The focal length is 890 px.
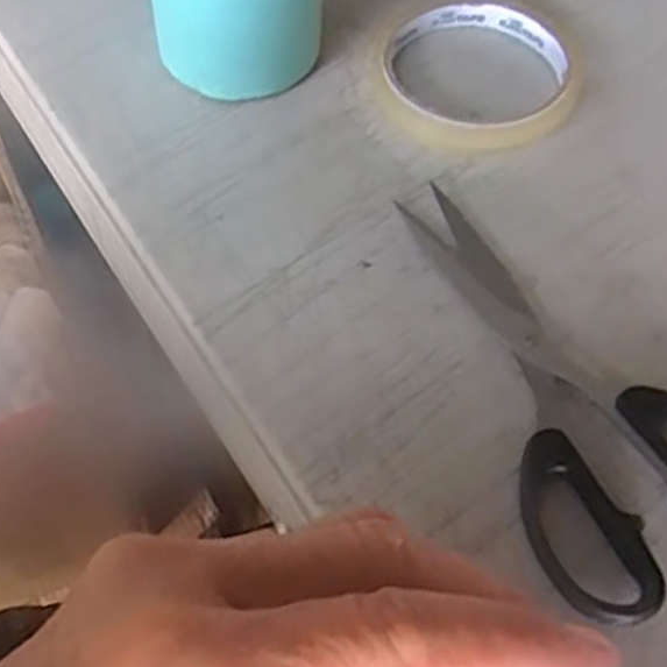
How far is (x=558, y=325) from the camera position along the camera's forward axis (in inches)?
12.72

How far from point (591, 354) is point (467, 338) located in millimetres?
43

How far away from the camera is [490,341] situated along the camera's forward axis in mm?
320

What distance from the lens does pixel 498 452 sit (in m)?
0.297

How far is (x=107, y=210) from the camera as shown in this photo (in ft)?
1.169

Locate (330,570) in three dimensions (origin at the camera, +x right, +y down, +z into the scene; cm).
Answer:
(-0.1, 4.3, 16.1)

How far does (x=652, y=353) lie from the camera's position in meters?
0.319

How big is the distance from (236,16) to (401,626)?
284mm

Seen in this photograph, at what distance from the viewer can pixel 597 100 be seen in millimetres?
390

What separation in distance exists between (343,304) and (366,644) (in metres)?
0.192

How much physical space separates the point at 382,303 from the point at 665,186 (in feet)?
0.430

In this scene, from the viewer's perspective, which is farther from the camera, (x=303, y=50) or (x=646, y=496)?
(x=303, y=50)

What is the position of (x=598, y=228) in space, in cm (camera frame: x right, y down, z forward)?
(10.2, -4.1, 35.2)

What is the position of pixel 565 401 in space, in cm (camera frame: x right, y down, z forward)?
(7.8, 2.3, 30.6)

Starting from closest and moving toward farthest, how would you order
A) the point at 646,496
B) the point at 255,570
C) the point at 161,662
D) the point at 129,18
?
the point at 161,662, the point at 255,570, the point at 646,496, the point at 129,18

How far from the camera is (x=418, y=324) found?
0.324 m

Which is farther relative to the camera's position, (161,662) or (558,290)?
(558,290)

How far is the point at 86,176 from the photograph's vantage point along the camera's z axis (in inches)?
14.26

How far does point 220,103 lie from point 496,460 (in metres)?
0.192

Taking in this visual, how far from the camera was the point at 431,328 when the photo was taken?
1.060 ft

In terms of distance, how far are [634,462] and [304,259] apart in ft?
0.445

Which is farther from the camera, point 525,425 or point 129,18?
point 129,18

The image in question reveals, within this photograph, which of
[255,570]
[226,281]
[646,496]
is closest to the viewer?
[255,570]
